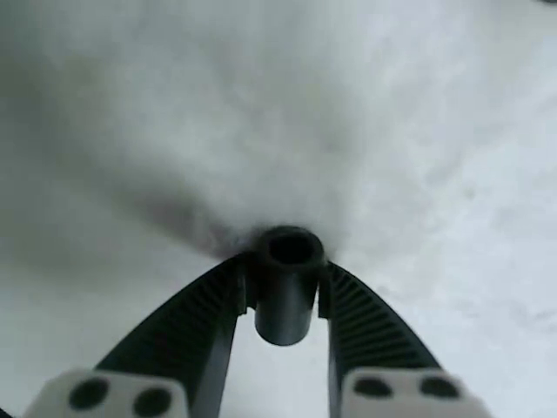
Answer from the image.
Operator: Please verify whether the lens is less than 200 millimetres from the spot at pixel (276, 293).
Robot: yes
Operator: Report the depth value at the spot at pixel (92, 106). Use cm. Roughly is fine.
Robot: The z-distance from the camera to the spot at pixel (92, 106) is 11 centimetres.
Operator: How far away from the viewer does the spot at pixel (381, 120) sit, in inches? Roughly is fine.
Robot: The spot at pixel (381, 120) sits 4 inches from the camera.
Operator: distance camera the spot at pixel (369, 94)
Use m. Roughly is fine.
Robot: The spot at pixel (369, 94) sits 0.11 metres from the camera.
